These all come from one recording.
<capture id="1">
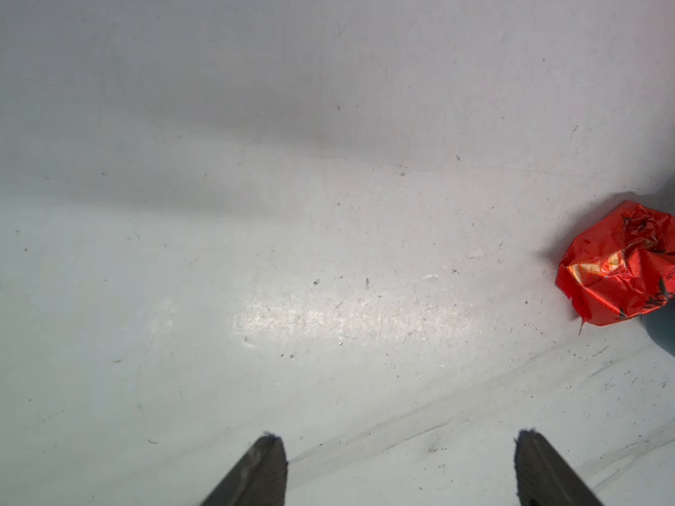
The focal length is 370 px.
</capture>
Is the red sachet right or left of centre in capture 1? right
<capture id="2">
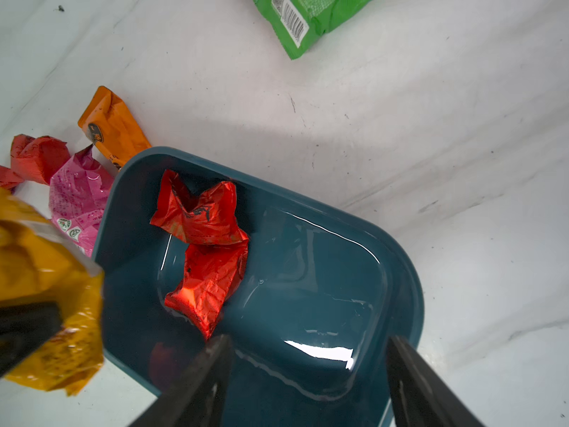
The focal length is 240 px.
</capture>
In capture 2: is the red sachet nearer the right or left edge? left
